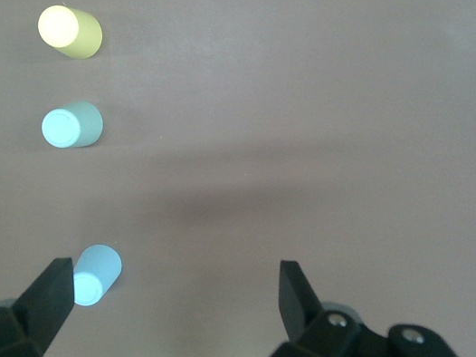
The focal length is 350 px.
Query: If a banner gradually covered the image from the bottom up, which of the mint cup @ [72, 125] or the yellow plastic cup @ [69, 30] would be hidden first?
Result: The mint cup
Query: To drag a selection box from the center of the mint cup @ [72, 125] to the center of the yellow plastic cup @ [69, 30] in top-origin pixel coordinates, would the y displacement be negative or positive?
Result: Negative
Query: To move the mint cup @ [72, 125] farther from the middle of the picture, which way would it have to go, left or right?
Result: Left
